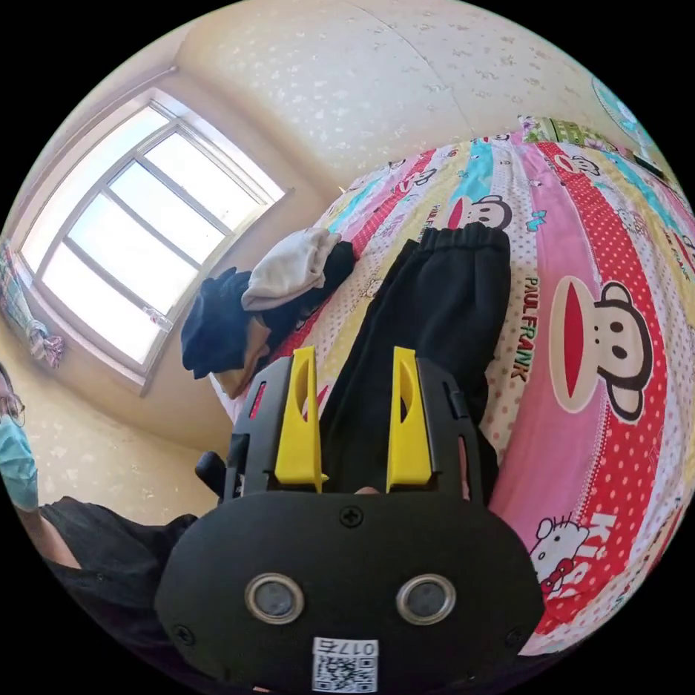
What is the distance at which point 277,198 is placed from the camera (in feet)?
4.32

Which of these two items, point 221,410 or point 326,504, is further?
point 221,410

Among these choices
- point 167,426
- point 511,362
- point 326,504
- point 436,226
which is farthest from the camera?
point 167,426

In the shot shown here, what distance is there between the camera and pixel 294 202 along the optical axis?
133.6cm

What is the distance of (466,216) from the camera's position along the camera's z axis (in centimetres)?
35.1

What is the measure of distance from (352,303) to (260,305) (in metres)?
0.22

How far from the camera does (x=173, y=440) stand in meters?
1.02

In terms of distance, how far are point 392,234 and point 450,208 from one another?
0.524 feet

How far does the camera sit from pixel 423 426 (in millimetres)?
73

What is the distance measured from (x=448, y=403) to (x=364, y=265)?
1.488ft

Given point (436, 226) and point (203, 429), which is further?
point (203, 429)

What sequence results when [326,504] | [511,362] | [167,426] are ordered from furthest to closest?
1. [167,426]
2. [511,362]
3. [326,504]

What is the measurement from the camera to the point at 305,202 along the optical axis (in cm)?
138.2

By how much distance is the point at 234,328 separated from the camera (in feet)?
1.46

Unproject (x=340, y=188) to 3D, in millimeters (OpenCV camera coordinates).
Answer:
(-56, -1207, 1326)

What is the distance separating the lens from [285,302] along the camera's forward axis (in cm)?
47.0

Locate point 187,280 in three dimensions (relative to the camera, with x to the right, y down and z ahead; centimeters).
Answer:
(-107.1, -46.1, 111.3)

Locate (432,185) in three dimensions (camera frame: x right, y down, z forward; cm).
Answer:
(27.5, -53.3, 52.9)

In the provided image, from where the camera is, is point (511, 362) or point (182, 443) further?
point (182, 443)

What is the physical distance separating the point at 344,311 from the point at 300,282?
4.46 inches

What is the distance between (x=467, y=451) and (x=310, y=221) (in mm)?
1761

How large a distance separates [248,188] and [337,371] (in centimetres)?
173.9

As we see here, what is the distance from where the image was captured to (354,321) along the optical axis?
0.38 m
